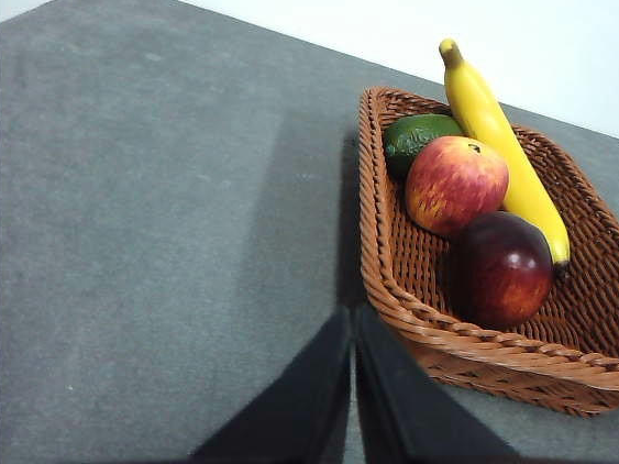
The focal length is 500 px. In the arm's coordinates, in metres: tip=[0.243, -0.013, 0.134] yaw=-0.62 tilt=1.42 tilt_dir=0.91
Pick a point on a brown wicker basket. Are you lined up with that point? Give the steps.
Brown wicker basket: at (478, 349)
Going straight down, the gripper lands: below the picture
Offset right in the picture ≈ 0.071 m
Offset up in the picture ≈ 0.062 m
Picture right, in the arm's axes = (cos(yaw), sin(yaw)) = (cos(-0.62), sin(-0.62)) = (0.814, -0.581)
Picture up, in the arm's axes = (-sin(yaw), cos(yaw)) = (0.581, 0.814)
Move = offset right × picture right + offset up × picture up = 0.071 × (0.814, -0.581) + 0.062 × (0.581, 0.814) = (0.094, 0.009) m
New position = tip + move = (0.243, -0.013) + (0.094, 0.009) = (0.337, -0.004) m
Length of the move = √(0.094² + 0.009²) = 0.094 m
Lined up (within 0.02 m)? 0.094 ≥ 0.02, so no
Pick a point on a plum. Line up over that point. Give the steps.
Plum: at (504, 268)
Going straight down, the gripper lands: below the picture
Offset right in the picture ≈ 0.101 m
Offset up in the picture ≈ 0.126 m
Picture right, in the arm's axes = (cos(yaw), sin(yaw)) = (cos(-0.62), sin(-0.62)) = (0.814, -0.581)
Picture up, in the arm's axes = (-sin(yaw), cos(yaw)) = (0.581, 0.814)
Move = offset right × picture right + offset up × picture up = 0.101 × (0.814, -0.581) + 0.126 × (0.581, 0.814) = (0.155, 0.044) m
New position = tip + move = (0.243, -0.013) + (0.155, 0.044) = (0.398, 0.031) m
Length of the move = √(0.155² + 0.044²) = 0.161 m
Lined up before the move (within 0.02 m)? 0.161 ≥ 0.02, so no
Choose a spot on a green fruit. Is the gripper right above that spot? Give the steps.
Green fruit: at (418, 139)
Going straight down, the gripper lands: below the picture
Offset right in the picture ≈ 0.067 m
Offset up in the picture ≈ 0.275 m
Picture right, in the arm's axes = (cos(yaw), sin(yaw)) = (cos(-0.62), sin(-0.62)) = (0.814, -0.581)
Picture up, in the arm's axes = (-sin(yaw), cos(yaw)) = (0.581, 0.814)
Move = offset right × picture right + offset up × picture up = 0.067 × (0.814, -0.581) + 0.275 × (0.581, 0.814) = (0.214, 0.185) m
New position = tip + move = (0.243, -0.013) + (0.214, 0.185) = (0.457, 0.172) m
Length of the move = √(0.214² + 0.185²) = 0.283 m
Lined up (within 0.02 m)? 0.283 ≥ 0.02, so no
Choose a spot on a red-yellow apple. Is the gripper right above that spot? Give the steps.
Red-yellow apple: at (455, 185)
Going straight down, the gripper lands: below the picture
Offset right in the picture ≈ 0.085 m
Offset up in the picture ≈ 0.203 m
Picture right, in the arm's axes = (cos(yaw), sin(yaw)) = (cos(-0.62), sin(-0.62)) = (0.814, -0.581)
Picture up, in the arm's axes = (-sin(yaw), cos(yaw)) = (0.581, 0.814)
Move = offset right × picture right + offset up × picture up = 0.085 × (0.814, -0.581) + 0.203 × (0.581, 0.814) = (0.187, 0.116) m
New position = tip + move = (0.243, -0.013) + (0.187, 0.116) = (0.430, 0.103) m
Length of the move = √(0.187² + 0.116²) = 0.220 m
Lined up (within 0.02 m)? 0.220 ≥ 0.02, so no
